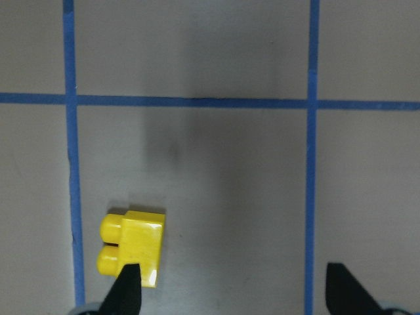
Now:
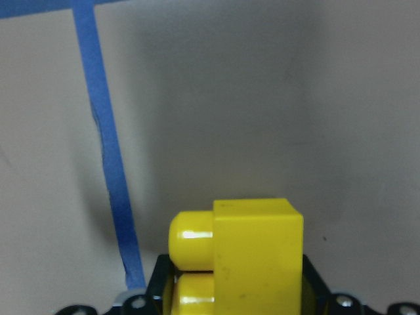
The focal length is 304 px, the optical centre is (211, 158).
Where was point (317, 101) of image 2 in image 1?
[183, 165]
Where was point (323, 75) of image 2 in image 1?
[186, 153]
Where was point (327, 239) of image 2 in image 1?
[180, 235]
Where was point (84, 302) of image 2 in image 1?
[48, 251]
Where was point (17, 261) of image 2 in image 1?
[15, 225]
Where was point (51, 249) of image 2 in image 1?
[35, 221]
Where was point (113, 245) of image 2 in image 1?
[68, 223]
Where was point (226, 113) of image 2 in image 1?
[136, 165]
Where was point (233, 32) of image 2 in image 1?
[145, 127]
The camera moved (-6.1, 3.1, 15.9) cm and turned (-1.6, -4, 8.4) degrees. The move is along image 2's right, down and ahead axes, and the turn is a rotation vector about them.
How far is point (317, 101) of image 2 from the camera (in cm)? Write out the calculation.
Match in image 1: (183, 165)
Lens distortion: small
With the camera's turn undone = (183, 165) rotated by (1.6, 4, -8.4) degrees = (205, 159)
Shift in x = 205 - 317 = -112 px
Pixels from centre = 205 - 211 = -6 px
Depth = (focal length × move right - pixels from centre × move ahead) / shift = (304 × (-6.1) - (-6) × 15.9) / (-112) = (-1854.4 - (-95.4)) / (-112) = -1759 / (-112) = 15.7 cm
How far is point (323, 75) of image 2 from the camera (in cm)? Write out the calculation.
Match in image 1: (186, 153)
Lens distortion: small
With the camera's turn undone = (186, 153) rotated by (1.6, 4, -8.4) degrees = (206, 147)
Shift in x = 206 - 323 = -117 px
Pixels from centre = 206 - 211 = -5 px
Depth = (focal length × move right - pixels from centre × move ahead) / shift = (304 × (-6.1) - (-5) × 15.9) / (-117) = (-1854.4 - (-79.5)) / (-117) = -1774.9 / (-117) = 15.2 cm
